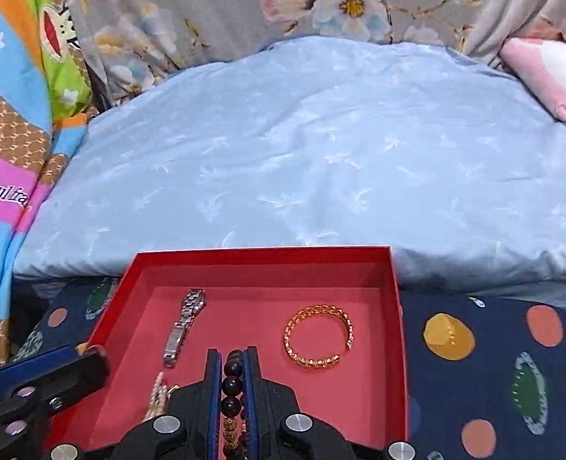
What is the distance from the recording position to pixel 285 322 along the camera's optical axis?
10.94 inches

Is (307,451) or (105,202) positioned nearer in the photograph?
(307,451)

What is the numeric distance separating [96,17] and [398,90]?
897 millimetres

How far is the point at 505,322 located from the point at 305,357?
0.190m

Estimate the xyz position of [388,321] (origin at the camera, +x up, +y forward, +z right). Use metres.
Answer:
(-0.070, 0.249, 0.086)

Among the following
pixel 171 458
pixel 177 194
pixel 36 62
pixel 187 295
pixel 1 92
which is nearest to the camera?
pixel 171 458

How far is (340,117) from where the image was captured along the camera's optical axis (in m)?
0.525

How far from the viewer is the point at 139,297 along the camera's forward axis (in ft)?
0.984

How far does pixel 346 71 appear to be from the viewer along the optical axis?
2.424 ft

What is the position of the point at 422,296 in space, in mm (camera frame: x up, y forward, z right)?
(-56, 281, 130)

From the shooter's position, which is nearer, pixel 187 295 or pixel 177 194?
pixel 187 295

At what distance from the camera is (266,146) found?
0.466 meters

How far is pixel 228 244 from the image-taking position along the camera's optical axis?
313 mm

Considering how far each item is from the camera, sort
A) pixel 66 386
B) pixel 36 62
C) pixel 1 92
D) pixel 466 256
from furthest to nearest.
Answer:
pixel 36 62
pixel 1 92
pixel 466 256
pixel 66 386

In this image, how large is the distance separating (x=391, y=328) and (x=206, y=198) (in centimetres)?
25.4

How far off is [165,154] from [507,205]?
48.8 centimetres

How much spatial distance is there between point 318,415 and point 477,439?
125 millimetres

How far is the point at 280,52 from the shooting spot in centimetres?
87.3

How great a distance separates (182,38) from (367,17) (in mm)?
551

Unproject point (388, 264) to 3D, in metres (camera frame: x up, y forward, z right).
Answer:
(-0.026, 0.262, 0.087)

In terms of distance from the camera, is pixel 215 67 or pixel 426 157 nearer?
pixel 426 157

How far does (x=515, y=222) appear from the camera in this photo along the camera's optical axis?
293 millimetres

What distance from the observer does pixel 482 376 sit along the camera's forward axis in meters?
0.210
